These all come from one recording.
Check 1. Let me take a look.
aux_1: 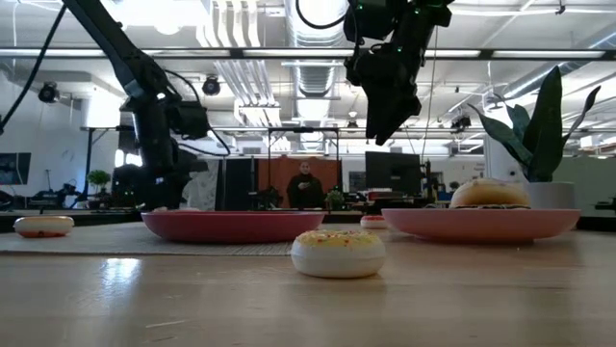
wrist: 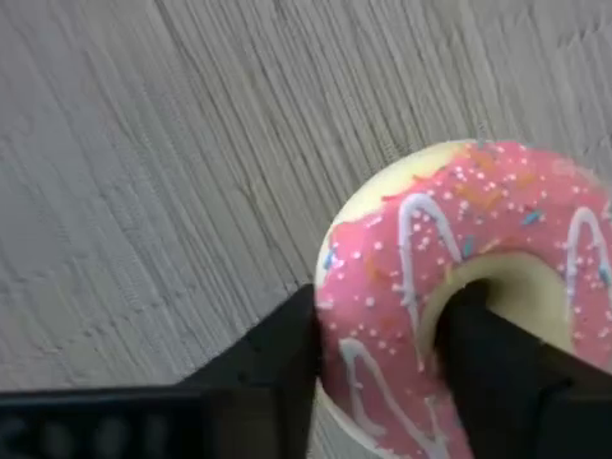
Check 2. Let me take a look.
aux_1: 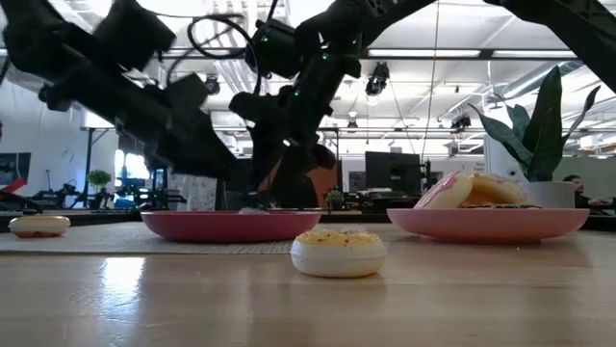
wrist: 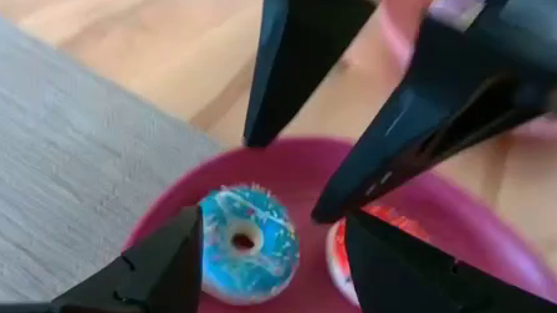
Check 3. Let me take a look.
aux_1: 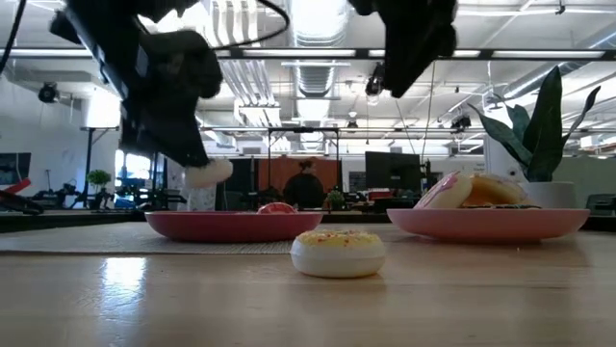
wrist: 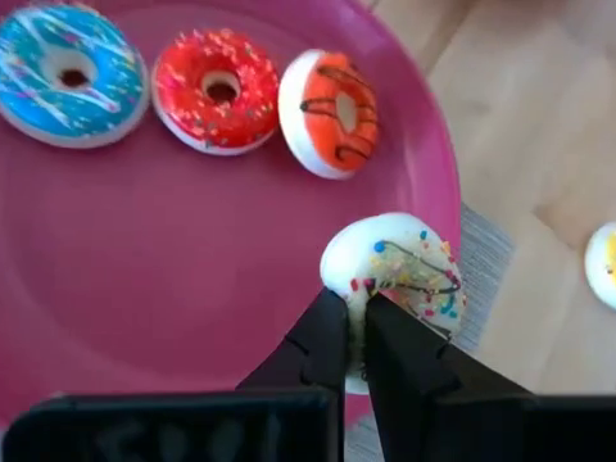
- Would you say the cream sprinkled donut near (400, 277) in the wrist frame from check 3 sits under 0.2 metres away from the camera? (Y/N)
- Y
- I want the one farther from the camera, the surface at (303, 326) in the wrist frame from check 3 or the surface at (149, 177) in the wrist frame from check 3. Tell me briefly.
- The surface at (149, 177) in the wrist frame from check 3, by depth.
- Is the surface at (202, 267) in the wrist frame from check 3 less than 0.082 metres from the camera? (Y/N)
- N
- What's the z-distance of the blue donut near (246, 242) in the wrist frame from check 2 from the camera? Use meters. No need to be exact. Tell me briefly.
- 0.17 metres.
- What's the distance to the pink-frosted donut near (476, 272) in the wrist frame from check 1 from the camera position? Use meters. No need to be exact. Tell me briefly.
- Close to 0.09 metres.
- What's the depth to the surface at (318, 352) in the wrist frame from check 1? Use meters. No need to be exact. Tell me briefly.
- About 0.09 metres.
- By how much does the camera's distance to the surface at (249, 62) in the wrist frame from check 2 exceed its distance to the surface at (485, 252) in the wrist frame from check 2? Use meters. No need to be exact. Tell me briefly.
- Roughly 0.09 metres farther from the camera.
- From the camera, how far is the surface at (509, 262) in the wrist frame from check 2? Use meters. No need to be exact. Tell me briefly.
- I'd say 0.20 metres.
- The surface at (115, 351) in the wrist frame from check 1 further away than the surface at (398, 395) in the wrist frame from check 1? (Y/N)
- Y
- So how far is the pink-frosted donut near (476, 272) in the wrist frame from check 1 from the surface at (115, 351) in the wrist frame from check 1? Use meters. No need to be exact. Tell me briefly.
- approx 0.12 metres
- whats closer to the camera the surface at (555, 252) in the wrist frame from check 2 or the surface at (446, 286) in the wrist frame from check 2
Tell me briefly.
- The surface at (446, 286) in the wrist frame from check 2.
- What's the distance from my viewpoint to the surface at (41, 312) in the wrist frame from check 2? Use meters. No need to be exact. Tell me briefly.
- I'd estimate 0.03 metres.
